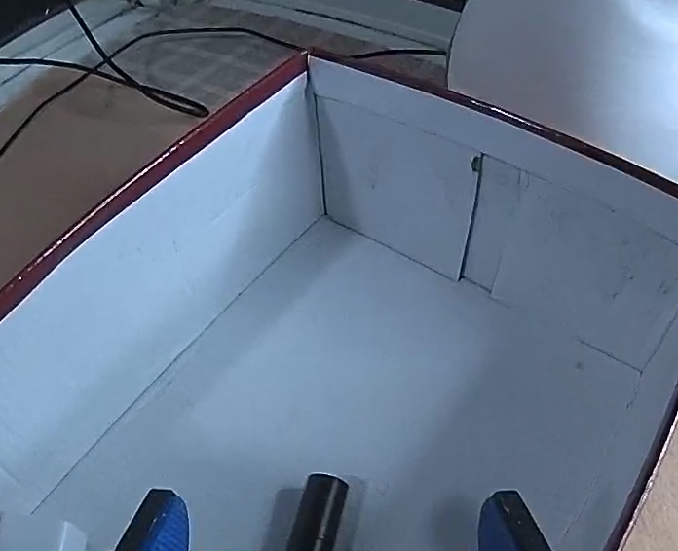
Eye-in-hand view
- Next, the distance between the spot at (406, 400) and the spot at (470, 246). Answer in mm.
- Just about 78 millimetres.
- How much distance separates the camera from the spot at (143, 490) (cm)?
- Depth: 22.6 centimetres.
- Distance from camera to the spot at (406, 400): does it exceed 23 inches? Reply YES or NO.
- NO
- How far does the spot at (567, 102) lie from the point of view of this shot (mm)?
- Looks like 277 millimetres.
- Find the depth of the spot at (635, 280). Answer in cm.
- Depth: 22.6 centimetres.
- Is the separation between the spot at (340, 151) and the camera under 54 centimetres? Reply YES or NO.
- YES
